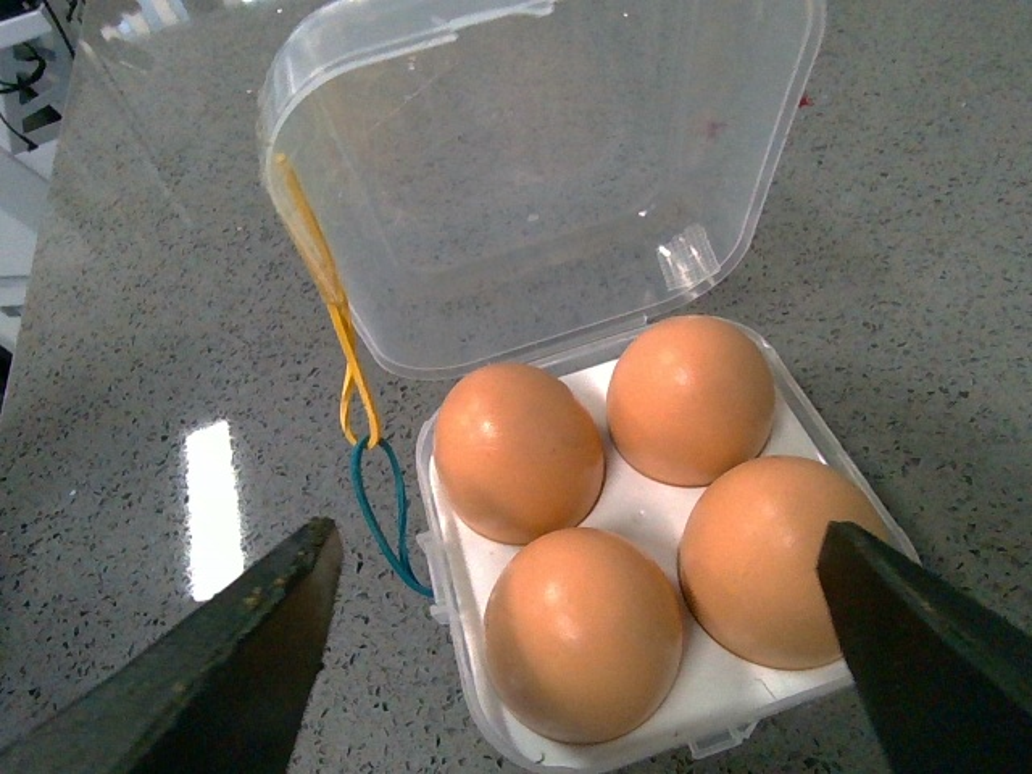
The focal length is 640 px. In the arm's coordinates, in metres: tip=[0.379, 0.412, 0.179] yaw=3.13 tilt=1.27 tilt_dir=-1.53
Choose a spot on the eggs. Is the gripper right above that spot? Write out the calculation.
Eggs: at (576, 540)
Spot straight below the gripper: (578, 596)
Gap right in the picture ≈ 0.001 m
Gap up in the picture ≈ 0.012 m
Picture right, in the arm's axes = (cos(yaw), sin(yaw)) = (cos(3.13), sin(3.13)) = (-1.000, 0.012)
Picture up, in the arm's axes = (-sin(yaw), cos(yaw)) = (-0.012, -1.000)
Move = gap right × picture right + gap up × picture up = 0.001 × (-1.000, 0.012) + 0.012 × (-0.012, -1.000) = (-0.001, -0.012) m
Goal = tip + move = (0.379, 0.412) + (-0.001, -0.012) = (0.378, 0.400) m
Distance to move = √((-0.001)² + (-0.012)²) = 0.012 m
Lined up (within 0.02 m)? 0.012 < 0.02, so yes
